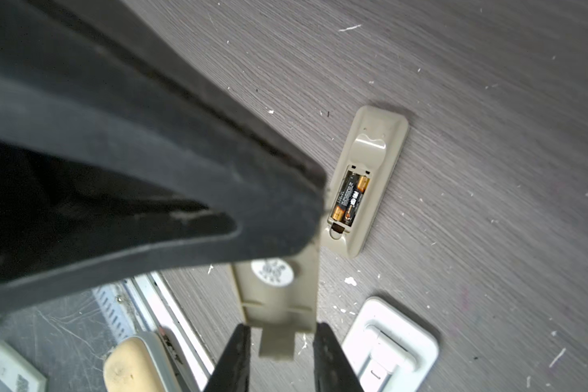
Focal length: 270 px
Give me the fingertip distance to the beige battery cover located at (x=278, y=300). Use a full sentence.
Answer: From the fingertips, the distance to the beige battery cover located at (x=278, y=300) comes to 2.0 cm.
